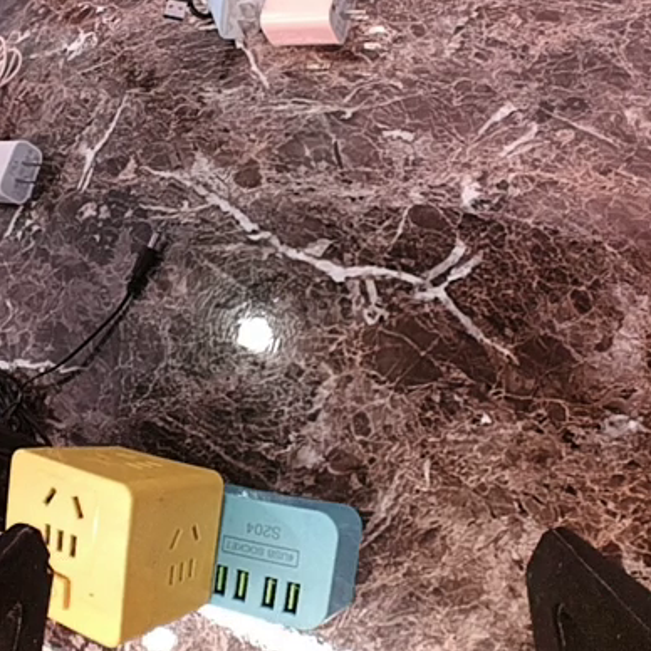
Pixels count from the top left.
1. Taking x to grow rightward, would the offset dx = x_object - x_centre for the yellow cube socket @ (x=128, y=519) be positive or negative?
Negative
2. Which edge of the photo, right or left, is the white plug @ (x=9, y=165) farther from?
Right
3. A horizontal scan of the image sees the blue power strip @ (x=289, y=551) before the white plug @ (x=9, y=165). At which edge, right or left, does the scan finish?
Left
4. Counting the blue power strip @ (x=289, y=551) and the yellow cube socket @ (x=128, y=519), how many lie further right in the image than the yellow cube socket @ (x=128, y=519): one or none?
One
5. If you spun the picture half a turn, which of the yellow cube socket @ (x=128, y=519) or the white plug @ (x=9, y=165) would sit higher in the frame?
The yellow cube socket
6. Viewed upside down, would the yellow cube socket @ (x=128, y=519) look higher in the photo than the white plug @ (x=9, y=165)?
Yes
